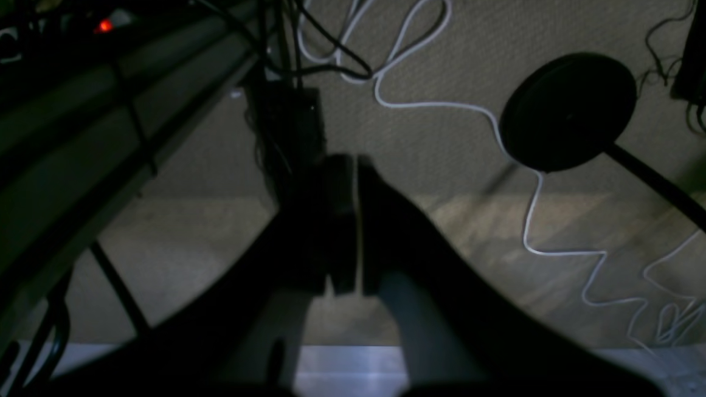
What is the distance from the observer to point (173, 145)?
0.678 ft

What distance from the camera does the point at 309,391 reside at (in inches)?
44.64

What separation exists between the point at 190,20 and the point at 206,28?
0.02 meters

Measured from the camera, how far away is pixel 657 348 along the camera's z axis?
1.14 m

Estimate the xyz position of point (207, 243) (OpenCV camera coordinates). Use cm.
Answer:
(-36.7, 11.4, 83.7)

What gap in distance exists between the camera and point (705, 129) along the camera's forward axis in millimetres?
662

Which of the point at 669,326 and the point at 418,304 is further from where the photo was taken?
the point at 669,326

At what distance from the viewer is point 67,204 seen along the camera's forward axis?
13.2 centimetres

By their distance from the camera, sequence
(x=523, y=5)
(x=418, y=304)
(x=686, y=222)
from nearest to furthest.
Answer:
(x=418, y=304) < (x=523, y=5) < (x=686, y=222)

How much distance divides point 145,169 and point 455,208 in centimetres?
68.9

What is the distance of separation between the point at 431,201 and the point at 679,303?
2.971ft

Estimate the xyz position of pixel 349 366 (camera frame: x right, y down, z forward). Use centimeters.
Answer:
(-1.1, 60.3, 117.9)

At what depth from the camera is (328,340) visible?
1145mm

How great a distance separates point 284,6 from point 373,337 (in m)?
1.02

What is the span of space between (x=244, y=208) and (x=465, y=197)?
0.51 meters

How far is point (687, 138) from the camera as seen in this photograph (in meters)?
0.68

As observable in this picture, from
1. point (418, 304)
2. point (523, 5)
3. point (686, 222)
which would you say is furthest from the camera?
point (686, 222)

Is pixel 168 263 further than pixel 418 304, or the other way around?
pixel 168 263

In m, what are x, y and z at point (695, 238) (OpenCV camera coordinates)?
(0.886, 0.104, 0.845)

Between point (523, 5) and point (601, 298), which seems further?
point (601, 298)

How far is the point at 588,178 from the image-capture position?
732mm

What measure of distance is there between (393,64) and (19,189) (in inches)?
21.81

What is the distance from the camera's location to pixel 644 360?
1121mm
